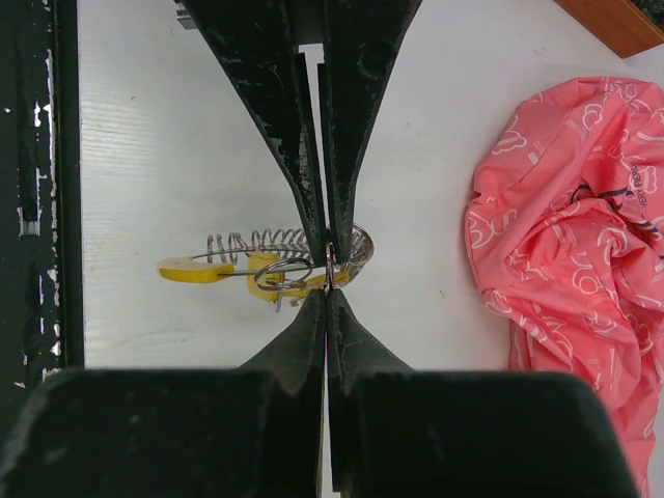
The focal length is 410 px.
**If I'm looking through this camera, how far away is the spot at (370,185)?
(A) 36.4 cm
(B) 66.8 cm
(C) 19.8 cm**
(A)

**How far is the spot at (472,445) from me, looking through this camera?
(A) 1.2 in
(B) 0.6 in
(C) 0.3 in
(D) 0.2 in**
(A)

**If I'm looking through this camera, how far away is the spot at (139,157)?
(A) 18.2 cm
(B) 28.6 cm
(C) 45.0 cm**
(B)

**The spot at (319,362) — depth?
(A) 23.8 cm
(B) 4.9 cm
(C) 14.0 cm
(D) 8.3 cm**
(D)

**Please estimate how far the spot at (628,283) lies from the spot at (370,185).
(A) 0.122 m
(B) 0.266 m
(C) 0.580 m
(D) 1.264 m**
(B)

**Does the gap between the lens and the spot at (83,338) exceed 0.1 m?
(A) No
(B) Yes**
(B)

